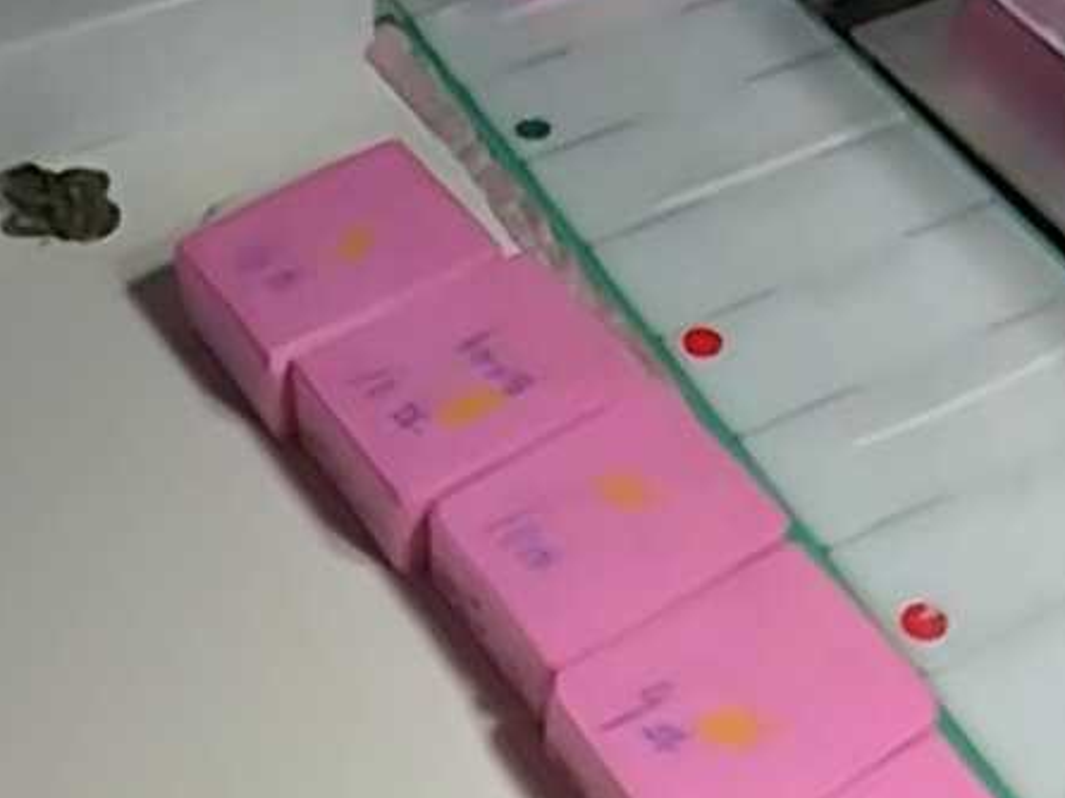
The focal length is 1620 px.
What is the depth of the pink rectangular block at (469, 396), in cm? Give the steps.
Opposite edges: (333, 489), (572, 291)
True size ≈ 7.8 cm
Apparent size = √((572 − 333)² + (489 − 291)²) = 310 px
Distance = focal length × true size ÷ apparent size = 1620 × 7.8 ÷ 310 = 40.8 cm
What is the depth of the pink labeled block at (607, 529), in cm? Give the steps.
Opposite edges: (465, 624), (720, 444)
True size ≈ 7.3 cm
Apparent size = √((720 − 465)² + (624 − 444)²) = 312 px
Distance = focal length × true size ÷ apparent size = 1620 × 7.3 ÷ 312 = 37.9 cm
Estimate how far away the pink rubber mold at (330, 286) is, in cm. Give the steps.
Opposite edges: (215, 362), (436, 178)
True size ≈ 7.7 cm
Apparent size = √((436 − 215)² + (362 − 178)²) = 288 px
Distance = focal length × true size ÷ apparent size = 1620 × 7.7 ÷ 288 = 43.3 cm
